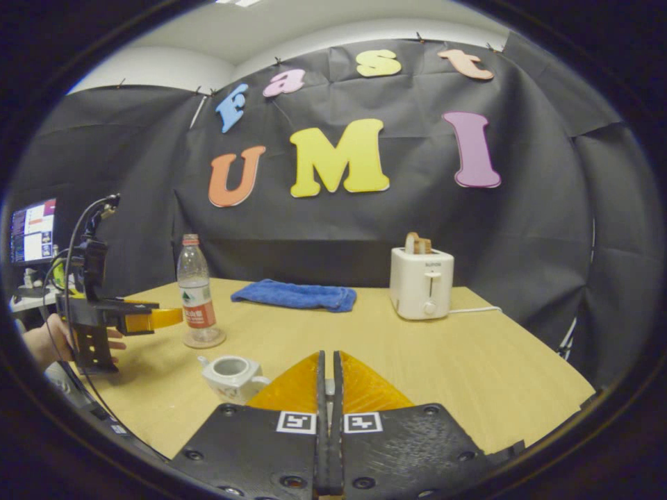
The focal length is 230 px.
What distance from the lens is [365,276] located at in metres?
0.757

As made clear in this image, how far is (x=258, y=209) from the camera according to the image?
2.808 feet

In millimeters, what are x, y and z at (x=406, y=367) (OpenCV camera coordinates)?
(114, 206, 287)

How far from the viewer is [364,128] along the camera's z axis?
27.23 inches

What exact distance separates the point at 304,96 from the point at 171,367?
1155mm

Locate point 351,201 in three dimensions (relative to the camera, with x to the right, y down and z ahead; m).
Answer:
(0.063, -0.190, 0.742)

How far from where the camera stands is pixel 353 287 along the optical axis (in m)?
0.780

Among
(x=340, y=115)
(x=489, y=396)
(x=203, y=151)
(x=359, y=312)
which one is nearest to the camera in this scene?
(x=489, y=396)

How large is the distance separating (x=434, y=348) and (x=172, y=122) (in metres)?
1.663

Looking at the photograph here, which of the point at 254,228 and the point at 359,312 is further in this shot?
the point at 254,228

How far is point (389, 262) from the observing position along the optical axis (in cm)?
72.1

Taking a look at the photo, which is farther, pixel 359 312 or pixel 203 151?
pixel 203 151

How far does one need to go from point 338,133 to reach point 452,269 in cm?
66.4

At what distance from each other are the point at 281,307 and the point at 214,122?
123.9 cm

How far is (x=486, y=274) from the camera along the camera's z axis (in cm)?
61.1

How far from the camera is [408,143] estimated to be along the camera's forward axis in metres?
0.638

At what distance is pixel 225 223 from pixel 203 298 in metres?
0.657

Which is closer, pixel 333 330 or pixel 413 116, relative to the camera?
pixel 333 330

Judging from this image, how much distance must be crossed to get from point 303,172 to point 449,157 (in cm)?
52.8

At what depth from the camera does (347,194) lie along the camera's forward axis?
747mm

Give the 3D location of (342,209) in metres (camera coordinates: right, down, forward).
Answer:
(0.030, -0.159, 0.755)

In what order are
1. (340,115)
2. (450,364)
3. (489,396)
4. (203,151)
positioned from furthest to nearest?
(203,151)
(340,115)
(450,364)
(489,396)

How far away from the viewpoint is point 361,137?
70.0 centimetres
